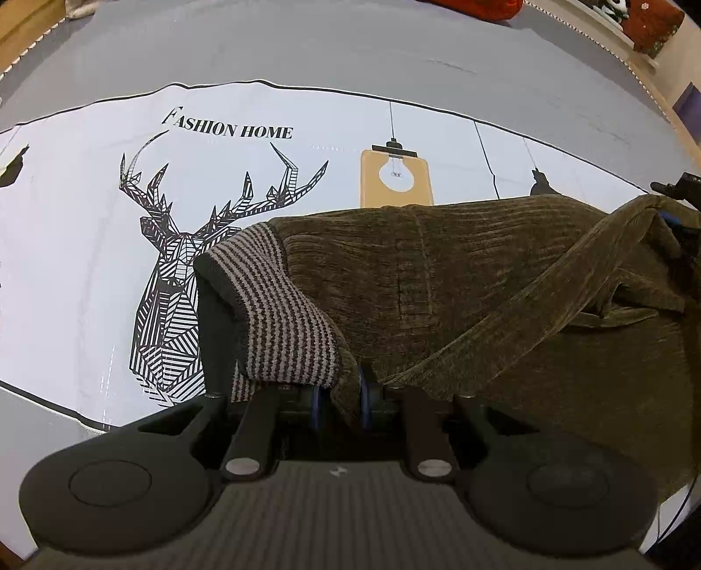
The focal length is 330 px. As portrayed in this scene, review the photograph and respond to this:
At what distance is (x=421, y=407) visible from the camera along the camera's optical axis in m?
0.088

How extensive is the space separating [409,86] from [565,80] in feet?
1.425

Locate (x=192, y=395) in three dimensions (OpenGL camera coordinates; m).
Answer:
(-0.090, -0.061, -0.175)

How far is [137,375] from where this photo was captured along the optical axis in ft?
0.563

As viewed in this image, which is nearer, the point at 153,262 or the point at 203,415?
the point at 203,415

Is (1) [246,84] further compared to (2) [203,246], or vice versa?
(1) [246,84]

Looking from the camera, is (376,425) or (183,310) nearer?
(376,425)

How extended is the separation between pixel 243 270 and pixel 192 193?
0.483ft

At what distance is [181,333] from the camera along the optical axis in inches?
7.37

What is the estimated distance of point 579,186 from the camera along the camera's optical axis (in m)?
0.301

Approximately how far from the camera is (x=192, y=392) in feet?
0.578

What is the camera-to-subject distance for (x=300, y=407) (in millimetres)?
95

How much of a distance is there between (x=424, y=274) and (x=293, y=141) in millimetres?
170

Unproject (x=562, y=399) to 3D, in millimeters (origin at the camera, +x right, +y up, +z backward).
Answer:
(156, -75, -185)

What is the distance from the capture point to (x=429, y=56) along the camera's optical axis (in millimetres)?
353

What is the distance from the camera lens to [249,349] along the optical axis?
0.349 ft

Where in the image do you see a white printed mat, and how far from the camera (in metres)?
(88, 245), 0.195 metres

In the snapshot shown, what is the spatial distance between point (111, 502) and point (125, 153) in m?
0.298
